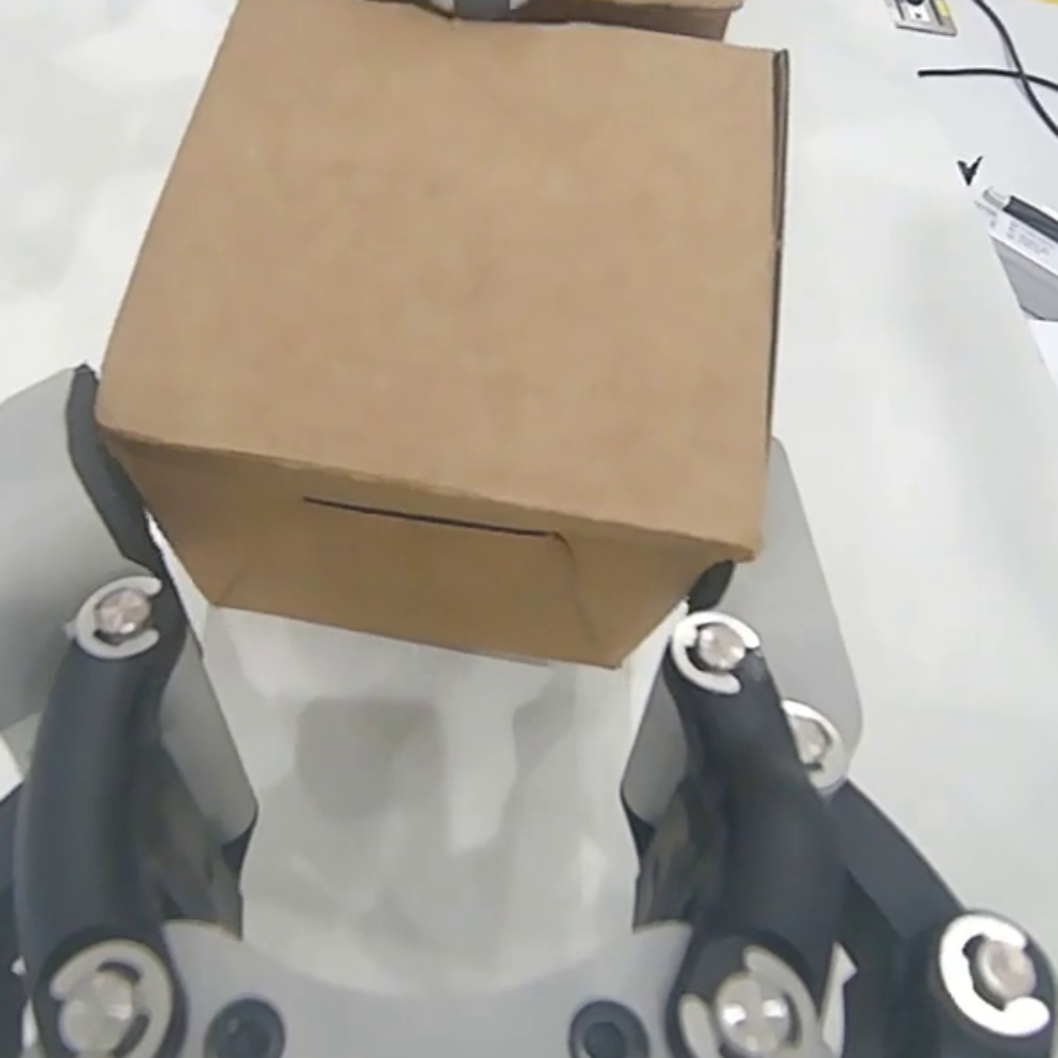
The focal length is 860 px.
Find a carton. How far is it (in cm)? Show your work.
Location: (457, 255)
Opposite edges: (130, 282), (773, 369)
Size in pixels = sqrt((773 - 130)**2 + (369 - 282)**2) = 649 px
Actual size ~ 7.8 cm
Depth = focal length * actual size / size in pixels = 860 * 7.8 / 649 = 10.3 cm
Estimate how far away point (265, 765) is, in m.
0.156
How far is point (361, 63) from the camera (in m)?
0.118
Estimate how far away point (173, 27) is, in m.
0.239
